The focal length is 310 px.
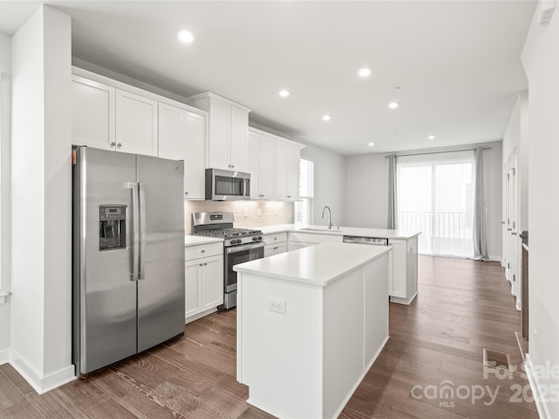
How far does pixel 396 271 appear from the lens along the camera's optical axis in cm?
410

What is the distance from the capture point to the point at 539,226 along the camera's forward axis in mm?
2128

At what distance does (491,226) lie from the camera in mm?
7343

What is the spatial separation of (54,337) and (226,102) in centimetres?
319

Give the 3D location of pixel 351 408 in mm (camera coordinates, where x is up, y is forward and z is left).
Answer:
(-1262, 2004, -451)

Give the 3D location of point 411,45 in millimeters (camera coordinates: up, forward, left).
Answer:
(1459, 2836, -1168)

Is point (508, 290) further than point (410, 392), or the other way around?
point (508, 290)

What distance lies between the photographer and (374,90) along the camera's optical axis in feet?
13.0

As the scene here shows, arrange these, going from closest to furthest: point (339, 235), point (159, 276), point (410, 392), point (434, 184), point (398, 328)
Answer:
point (410, 392) < point (159, 276) < point (398, 328) < point (339, 235) < point (434, 184)

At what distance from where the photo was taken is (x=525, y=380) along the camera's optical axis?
7.78 ft

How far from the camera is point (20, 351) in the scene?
2.46 metres

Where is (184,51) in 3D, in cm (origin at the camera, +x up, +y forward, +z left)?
(148, 291, 89)

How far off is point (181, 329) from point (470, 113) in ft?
16.7

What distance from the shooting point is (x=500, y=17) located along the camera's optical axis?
95.2 inches

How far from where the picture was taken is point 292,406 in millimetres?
1861

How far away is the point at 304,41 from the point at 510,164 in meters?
4.14

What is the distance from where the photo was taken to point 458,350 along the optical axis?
2827 millimetres

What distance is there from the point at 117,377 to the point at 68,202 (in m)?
1.37

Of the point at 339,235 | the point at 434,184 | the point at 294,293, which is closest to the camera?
the point at 294,293

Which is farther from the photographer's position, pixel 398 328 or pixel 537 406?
pixel 398 328

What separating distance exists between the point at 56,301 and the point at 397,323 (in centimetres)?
320

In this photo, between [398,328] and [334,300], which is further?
[398,328]

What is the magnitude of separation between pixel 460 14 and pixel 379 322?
2512 mm
